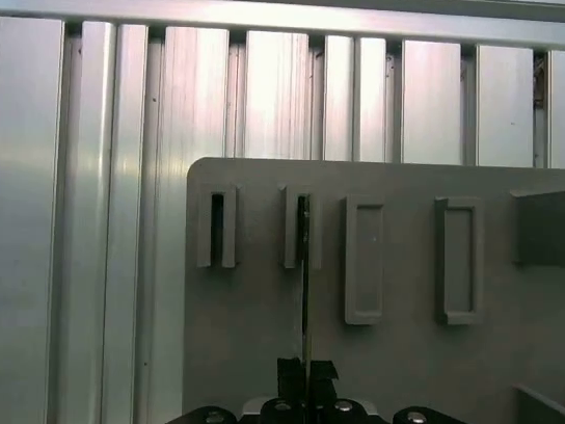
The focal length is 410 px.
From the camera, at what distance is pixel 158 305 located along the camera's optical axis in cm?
19.5

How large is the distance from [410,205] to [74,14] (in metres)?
0.19

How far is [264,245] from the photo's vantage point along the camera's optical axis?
0.19m

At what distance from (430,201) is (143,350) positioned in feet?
0.51

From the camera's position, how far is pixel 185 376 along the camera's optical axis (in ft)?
0.62

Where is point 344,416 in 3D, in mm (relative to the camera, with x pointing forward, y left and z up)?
(105, -16, -53)

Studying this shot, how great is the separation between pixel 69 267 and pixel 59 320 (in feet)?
0.08

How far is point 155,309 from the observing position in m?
0.20

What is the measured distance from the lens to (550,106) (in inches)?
8.53

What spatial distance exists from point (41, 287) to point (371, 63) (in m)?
0.20

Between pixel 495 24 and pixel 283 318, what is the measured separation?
0.19 metres

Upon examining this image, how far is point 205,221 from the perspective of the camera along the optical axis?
172mm

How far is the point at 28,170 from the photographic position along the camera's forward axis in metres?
0.19

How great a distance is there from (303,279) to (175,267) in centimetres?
6.4

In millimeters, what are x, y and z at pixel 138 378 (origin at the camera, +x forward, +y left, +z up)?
(194, 69, -80)

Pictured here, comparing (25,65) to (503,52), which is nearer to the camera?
(25,65)

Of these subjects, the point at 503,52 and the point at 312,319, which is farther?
the point at 503,52

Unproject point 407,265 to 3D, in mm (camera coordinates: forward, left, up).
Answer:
(197, -60, -26)

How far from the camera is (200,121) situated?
0.661ft

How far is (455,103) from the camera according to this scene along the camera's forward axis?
0.21m
